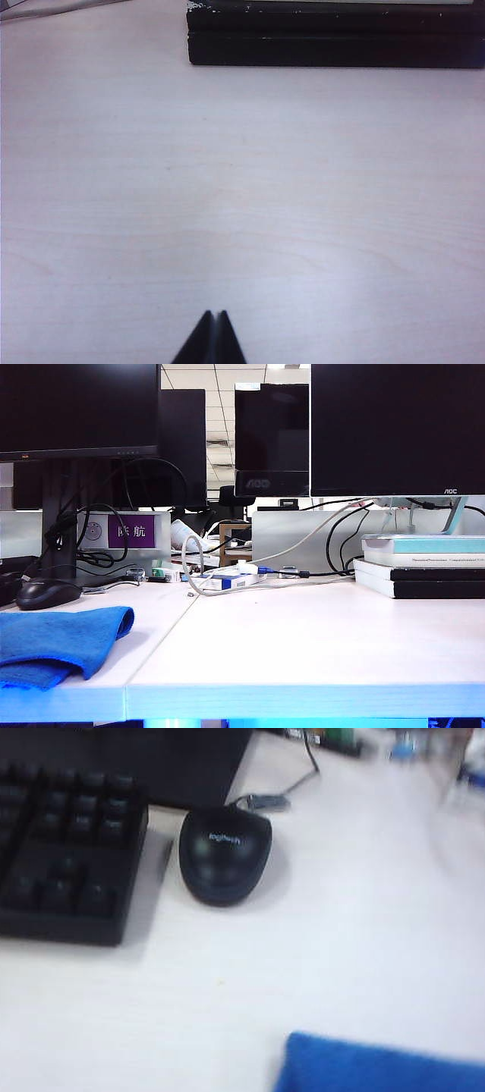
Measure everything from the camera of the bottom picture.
> Any idea how wide the black mouse located at (225, 854) is?
2.4 inches
> What's the z-distance of the black mouse located at (225, 854) from the camera?
12.7 inches
